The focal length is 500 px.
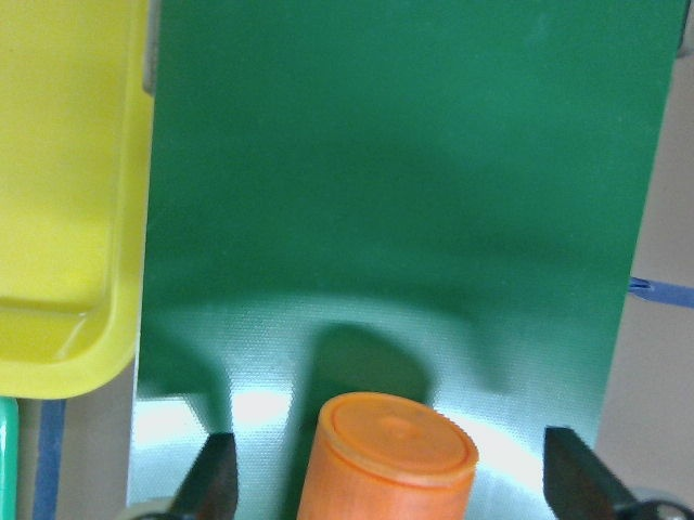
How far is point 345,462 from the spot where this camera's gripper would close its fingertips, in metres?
0.031

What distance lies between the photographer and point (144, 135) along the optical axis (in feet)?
0.566

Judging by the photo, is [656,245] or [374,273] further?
[656,245]

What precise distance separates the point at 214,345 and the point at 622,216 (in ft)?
0.435

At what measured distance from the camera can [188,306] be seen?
14.6cm

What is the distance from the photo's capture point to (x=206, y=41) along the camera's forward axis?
0.445ft

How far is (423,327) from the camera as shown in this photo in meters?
0.157

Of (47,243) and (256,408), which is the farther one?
(47,243)

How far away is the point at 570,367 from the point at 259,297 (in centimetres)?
10.3

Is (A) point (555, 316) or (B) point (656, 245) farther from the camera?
(B) point (656, 245)

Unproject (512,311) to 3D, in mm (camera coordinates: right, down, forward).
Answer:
(51, 17, 159)

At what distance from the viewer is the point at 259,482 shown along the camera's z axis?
0.519 ft

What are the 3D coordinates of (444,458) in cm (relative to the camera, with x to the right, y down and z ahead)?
(2.5, 5.5, 13.6)

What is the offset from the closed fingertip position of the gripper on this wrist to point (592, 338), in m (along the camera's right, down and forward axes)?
(0.067, -0.033, 0.004)

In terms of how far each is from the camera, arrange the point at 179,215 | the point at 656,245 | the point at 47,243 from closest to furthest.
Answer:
the point at 179,215 < the point at 47,243 < the point at 656,245

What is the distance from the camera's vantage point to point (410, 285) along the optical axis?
0.154m

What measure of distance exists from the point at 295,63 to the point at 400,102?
0.104 feet

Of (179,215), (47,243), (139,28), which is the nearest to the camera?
(179,215)

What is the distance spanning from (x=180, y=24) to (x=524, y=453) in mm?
168

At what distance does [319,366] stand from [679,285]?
19.1cm

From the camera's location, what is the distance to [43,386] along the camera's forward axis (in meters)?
0.181

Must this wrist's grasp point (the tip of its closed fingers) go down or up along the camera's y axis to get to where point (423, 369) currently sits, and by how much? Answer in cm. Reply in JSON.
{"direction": "up", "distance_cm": 2.4}

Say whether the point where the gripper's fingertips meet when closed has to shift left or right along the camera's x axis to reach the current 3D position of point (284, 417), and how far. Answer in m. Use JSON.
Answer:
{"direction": "left", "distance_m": 0.032}

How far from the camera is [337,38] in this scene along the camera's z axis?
140mm

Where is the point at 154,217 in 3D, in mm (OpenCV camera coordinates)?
(-56, -11, 141)

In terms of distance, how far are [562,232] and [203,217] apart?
109 mm

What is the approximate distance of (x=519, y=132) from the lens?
0.492ft
